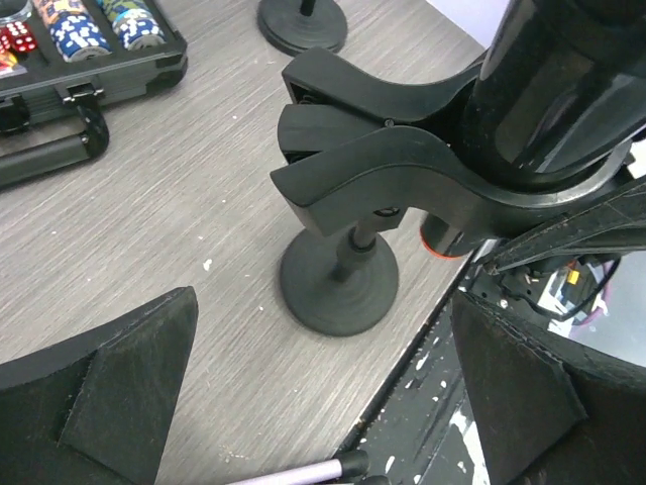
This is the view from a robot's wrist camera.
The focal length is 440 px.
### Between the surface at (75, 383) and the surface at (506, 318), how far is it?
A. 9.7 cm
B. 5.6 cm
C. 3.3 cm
A

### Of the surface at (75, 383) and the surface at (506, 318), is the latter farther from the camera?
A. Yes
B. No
A

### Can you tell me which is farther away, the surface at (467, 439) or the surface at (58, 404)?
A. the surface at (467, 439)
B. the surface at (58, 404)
A

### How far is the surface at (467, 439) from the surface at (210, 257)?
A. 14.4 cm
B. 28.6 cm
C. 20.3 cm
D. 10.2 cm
B

